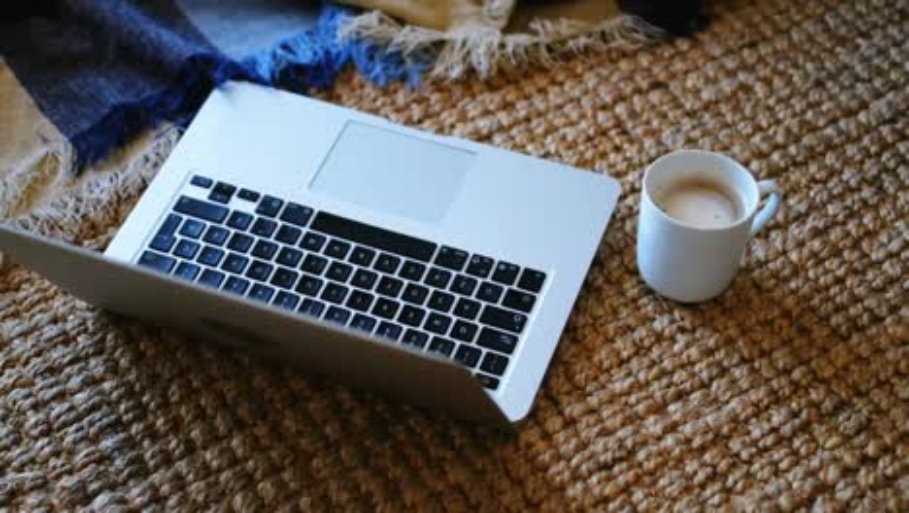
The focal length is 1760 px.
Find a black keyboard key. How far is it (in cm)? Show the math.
Position in the image: (373, 236)
Edge pixels: (313, 220), (434, 253)
Apparent span = sqrt((434 - 313)^2 + (253 - 220)^2) = 125 px
True span: about 9.0 cm
Depth = focal length * true span / apparent span = 1760 * 9.0 / 125 = 126.7 cm
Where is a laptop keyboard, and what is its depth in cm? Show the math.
Position in the image: (348, 273)
Edge pixels: (162, 222), (523, 323)
Apparent span = sqrt((523 - 162)^2 + (323 - 222)^2) = 375 px
True span: about 26.5 cm
Depth = focal length * true span / apparent span = 1760 * 26.5 / 375 = 124.4 cm
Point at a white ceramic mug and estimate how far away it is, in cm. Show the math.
Position in the image: (690, 243)
Edge pixels: (663, 294), (731, 160)
Apparent span = sqrt((731 - 663)^2 + (294 - 160)^2) = 150 px
True span: about 10.4 cm
Depth = focal length * true span / apparent span = 1760 * 10.4 / 150 = 122.0 cm
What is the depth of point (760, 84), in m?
1.38
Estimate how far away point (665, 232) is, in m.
1.20
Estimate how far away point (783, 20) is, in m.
1.43
